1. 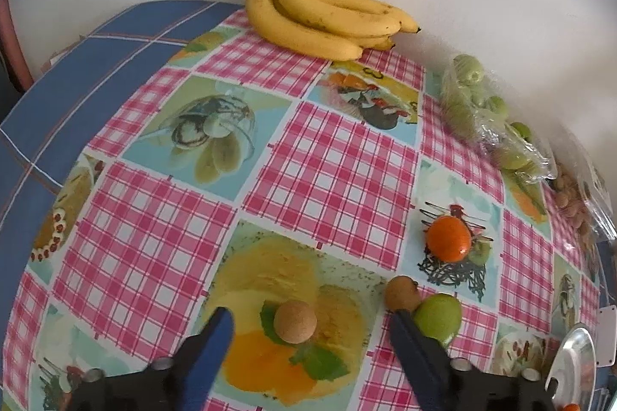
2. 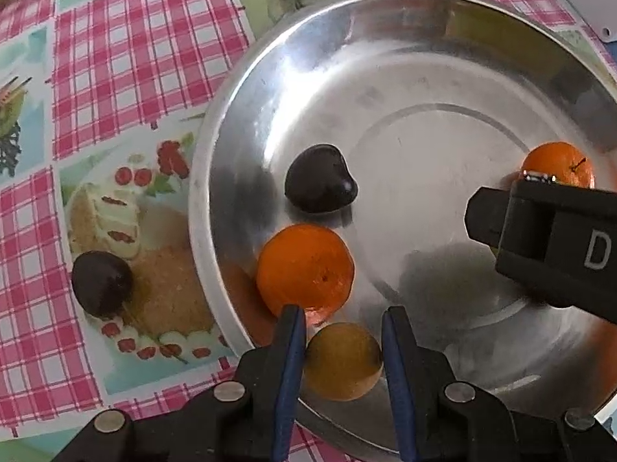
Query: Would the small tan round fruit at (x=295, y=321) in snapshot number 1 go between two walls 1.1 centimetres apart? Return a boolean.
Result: false
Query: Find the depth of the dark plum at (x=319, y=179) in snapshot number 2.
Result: 15.8 centimetres
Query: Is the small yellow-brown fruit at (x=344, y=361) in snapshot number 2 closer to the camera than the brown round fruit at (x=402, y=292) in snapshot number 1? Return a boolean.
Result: true
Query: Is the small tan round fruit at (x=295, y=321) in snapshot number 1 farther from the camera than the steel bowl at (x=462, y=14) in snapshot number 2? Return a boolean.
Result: false
